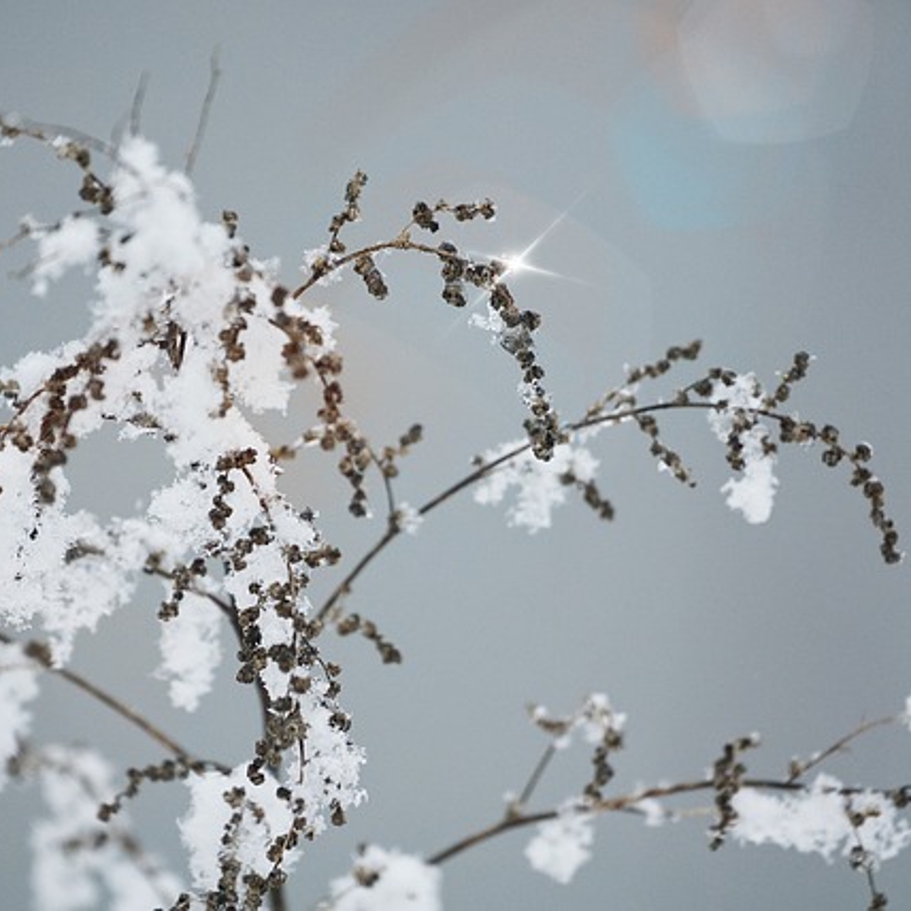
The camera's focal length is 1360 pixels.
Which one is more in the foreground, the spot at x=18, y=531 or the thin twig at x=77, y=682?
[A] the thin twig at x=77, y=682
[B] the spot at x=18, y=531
[B]
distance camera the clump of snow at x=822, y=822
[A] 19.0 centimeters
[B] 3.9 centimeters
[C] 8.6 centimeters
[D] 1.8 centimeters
[A]
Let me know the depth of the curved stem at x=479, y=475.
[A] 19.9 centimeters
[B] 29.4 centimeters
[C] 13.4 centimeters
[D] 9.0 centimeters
[A]
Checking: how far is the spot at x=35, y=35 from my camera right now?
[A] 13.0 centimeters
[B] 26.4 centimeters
[B]
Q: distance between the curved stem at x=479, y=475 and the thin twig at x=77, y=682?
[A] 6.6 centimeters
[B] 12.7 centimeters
[A]
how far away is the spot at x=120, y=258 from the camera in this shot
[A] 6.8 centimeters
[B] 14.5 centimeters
[B]
